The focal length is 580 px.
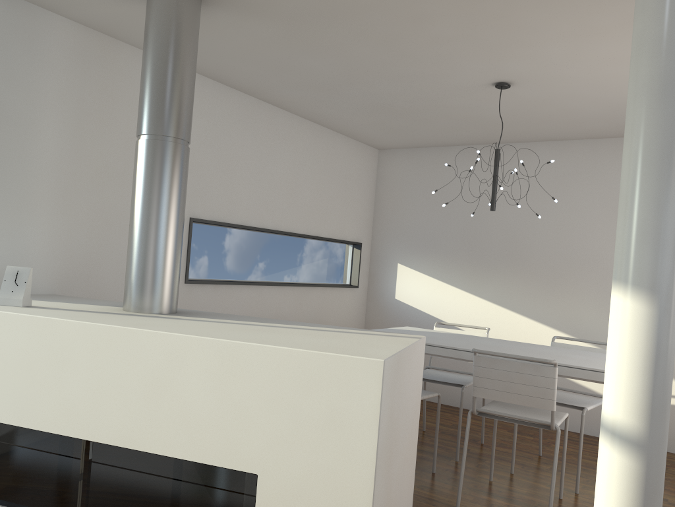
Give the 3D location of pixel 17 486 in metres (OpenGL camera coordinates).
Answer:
(-1.12, -0.76, -2.05)

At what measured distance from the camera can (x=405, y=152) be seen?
5260 mm

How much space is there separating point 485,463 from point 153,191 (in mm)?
2449

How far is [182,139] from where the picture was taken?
242 cm

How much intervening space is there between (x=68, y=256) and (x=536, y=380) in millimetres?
2345

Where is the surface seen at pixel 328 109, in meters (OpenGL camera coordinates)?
(-0.06, 1.13, -4.15)

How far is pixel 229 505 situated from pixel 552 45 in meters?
2.40

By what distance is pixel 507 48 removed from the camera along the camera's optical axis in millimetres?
2800

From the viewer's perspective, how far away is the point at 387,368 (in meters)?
1.69

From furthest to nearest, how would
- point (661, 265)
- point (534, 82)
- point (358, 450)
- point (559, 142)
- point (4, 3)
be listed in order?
point (559, 142) → point (534, 82) → point (4, 3) → point (358, 450) → point (661, 265)

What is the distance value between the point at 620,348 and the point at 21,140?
2643mm

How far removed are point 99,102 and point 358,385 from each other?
7.33 ft

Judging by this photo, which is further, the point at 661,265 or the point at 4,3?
the point at 4,3

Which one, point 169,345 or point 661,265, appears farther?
point 169,345

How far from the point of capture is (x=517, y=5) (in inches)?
92.7

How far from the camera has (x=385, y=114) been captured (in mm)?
4164

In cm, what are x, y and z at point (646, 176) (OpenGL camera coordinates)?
(73, 22, -137)

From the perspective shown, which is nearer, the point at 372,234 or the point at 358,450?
the point at 358,450

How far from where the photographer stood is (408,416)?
2096 mm

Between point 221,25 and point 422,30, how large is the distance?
0.95 metres

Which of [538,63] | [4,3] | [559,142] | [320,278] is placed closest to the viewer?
[4,3]

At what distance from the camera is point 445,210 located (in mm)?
5024

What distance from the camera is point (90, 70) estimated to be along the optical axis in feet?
9.79
